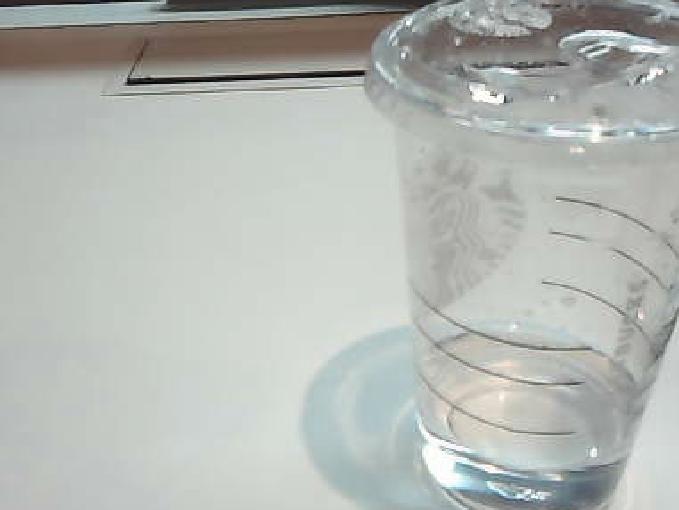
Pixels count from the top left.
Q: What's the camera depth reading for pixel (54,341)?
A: 13.6 inches.
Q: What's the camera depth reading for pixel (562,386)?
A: 8.6 inches.
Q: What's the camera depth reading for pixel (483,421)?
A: 9.1 inches.
